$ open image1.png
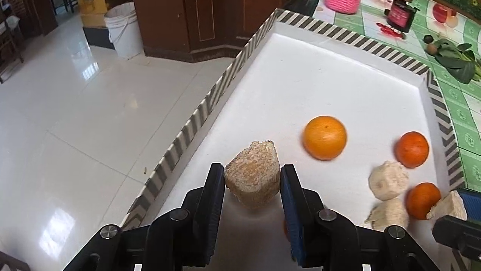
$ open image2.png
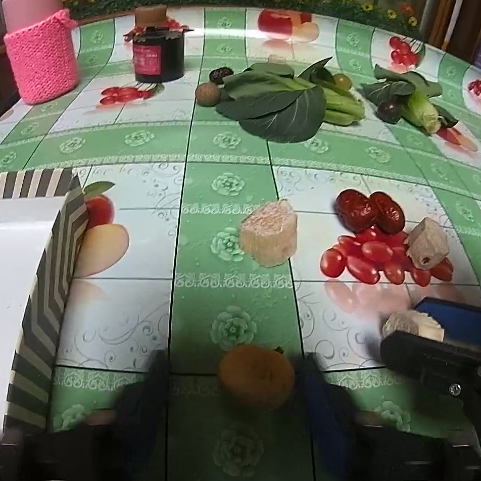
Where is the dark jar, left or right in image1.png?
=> Right.
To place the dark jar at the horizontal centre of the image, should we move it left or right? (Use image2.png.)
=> Right.
